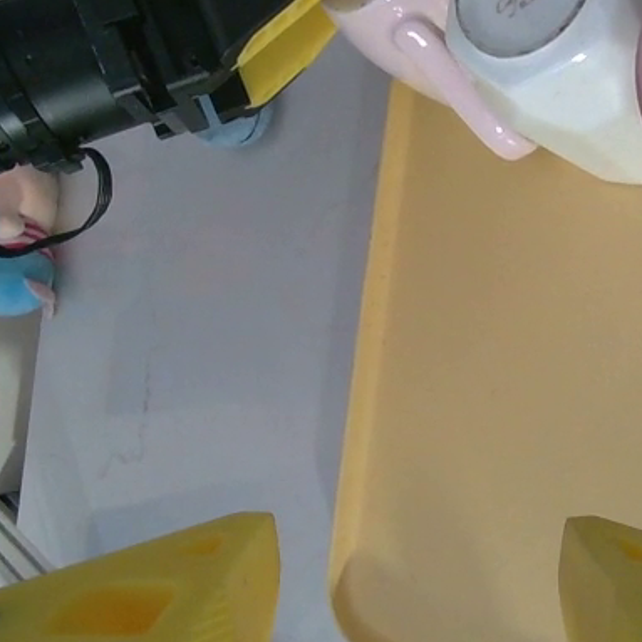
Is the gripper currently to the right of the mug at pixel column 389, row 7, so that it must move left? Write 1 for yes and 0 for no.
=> 1
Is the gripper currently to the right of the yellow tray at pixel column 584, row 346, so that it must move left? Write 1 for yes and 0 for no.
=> 0
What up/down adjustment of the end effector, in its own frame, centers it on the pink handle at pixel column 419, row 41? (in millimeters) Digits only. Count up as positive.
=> 51
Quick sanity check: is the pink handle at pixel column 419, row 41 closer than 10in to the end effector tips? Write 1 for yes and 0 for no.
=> 1
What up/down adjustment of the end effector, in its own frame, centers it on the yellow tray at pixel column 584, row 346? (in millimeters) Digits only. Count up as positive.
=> -74
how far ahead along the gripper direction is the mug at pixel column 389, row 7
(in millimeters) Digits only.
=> 194
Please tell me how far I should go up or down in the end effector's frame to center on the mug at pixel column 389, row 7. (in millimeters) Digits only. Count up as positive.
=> 63
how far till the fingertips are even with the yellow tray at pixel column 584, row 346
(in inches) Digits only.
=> 7
